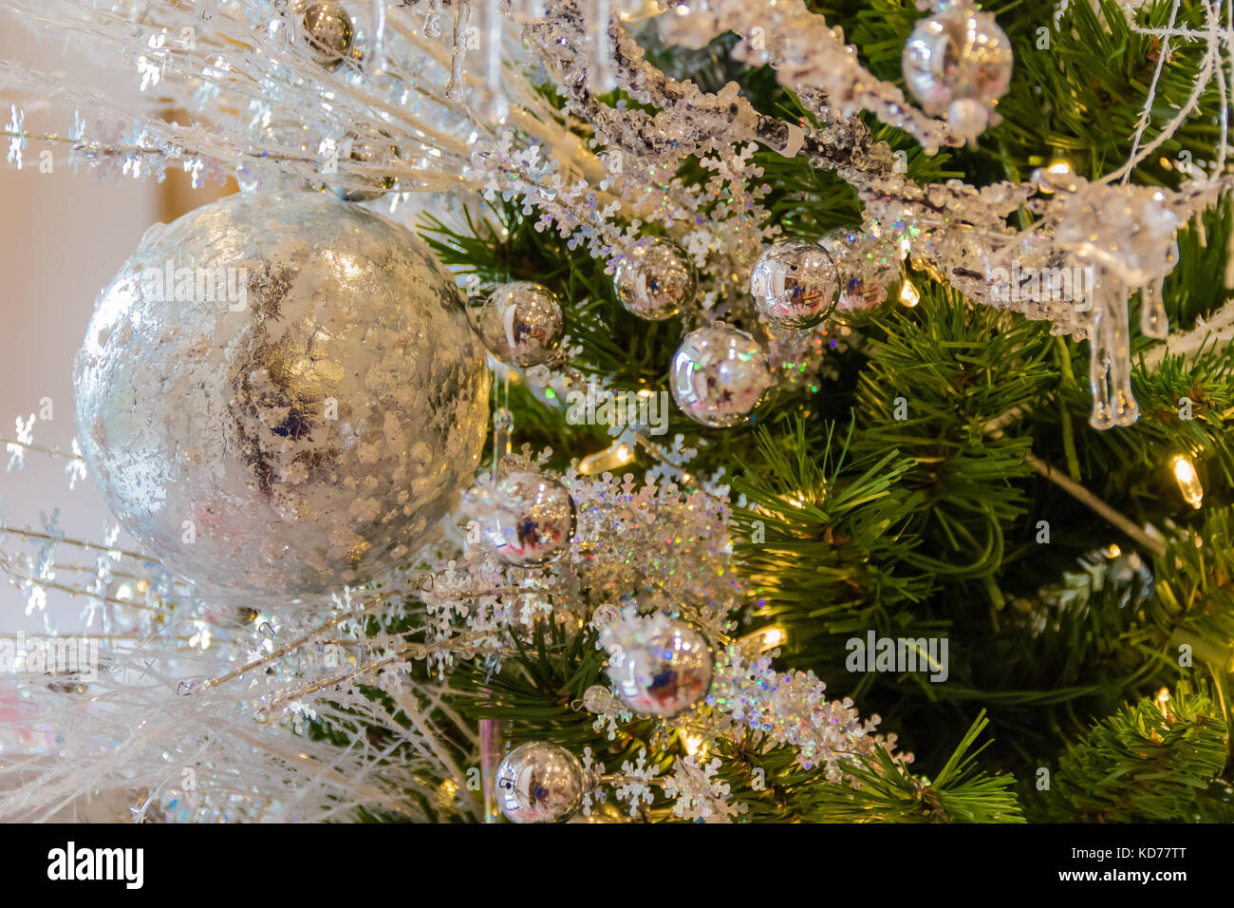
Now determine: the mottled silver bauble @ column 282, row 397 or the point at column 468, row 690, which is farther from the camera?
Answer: The point at column 468, row 690
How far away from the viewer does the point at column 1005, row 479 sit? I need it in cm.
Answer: Around 32.9 cm
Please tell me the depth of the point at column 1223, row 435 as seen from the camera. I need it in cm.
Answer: Around 32.5 cm
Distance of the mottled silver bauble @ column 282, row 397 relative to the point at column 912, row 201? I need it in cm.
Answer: Around 15.3 cm
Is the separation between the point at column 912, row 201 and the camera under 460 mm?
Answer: Yes
